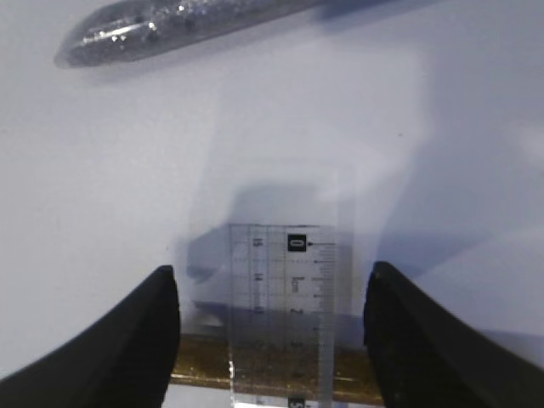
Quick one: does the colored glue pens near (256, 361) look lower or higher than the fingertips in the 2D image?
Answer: Lower
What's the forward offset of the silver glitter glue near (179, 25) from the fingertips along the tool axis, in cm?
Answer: ~1.4 centimeters
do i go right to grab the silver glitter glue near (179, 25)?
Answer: No
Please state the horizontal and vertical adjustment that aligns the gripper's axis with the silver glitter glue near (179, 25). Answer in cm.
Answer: Left 2.2 centimeters and up 6.7 centimeters
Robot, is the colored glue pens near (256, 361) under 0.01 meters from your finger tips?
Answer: No
